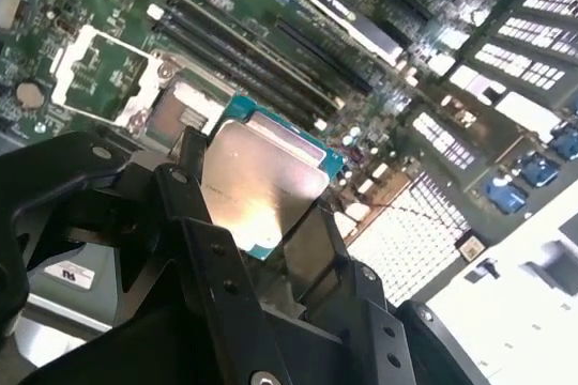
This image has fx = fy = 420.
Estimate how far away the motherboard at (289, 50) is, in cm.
31.2
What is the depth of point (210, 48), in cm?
30.9
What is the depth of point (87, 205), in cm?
9.8
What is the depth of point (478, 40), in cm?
30.8
